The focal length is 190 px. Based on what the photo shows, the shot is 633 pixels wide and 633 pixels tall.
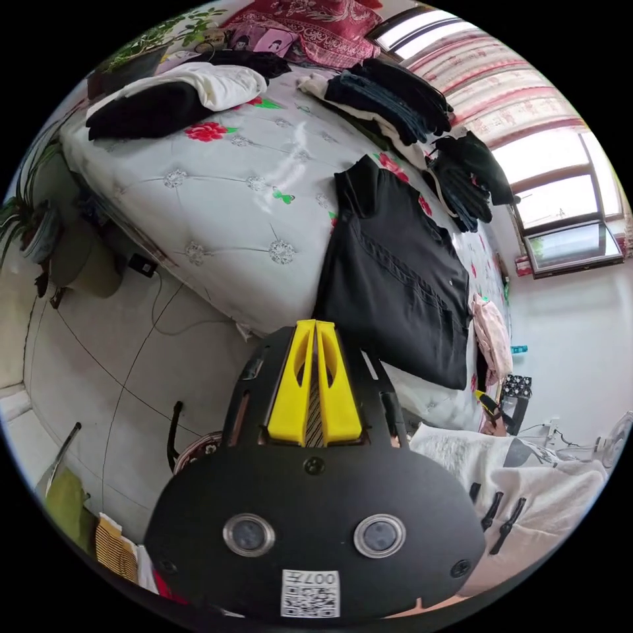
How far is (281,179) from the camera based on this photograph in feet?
0.788

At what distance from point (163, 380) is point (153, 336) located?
0.762 ft

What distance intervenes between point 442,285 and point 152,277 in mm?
1285

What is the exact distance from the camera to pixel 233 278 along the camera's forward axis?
0.711 ft

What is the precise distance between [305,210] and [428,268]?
1.105 ft

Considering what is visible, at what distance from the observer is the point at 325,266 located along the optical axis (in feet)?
0.846

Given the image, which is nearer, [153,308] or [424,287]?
[424,287]

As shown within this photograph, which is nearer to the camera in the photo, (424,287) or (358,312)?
(358,312)

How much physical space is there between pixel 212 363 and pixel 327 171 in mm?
959

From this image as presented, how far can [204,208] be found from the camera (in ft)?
0.595

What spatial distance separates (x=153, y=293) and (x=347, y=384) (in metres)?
1.132

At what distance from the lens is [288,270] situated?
0.232 m

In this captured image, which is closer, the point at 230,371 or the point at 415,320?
the point at 415,320

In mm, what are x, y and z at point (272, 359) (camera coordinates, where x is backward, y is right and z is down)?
(-90, -23, 18)

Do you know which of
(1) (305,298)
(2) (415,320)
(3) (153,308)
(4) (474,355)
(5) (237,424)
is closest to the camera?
(5) (237,424)

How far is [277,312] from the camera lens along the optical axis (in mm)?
240

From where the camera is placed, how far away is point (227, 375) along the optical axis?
905 millimetres

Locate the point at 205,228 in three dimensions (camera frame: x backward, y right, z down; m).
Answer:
(-0.187, -0.138, -0.115)

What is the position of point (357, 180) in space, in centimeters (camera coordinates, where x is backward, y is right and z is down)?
(-30.4, 7.8, -28.0)

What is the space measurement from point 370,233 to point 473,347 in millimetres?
632

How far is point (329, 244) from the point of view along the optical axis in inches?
10.61

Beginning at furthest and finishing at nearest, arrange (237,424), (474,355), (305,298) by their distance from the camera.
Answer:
(474,355) → (305,298) → (237,424)

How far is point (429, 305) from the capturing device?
0.381 meters
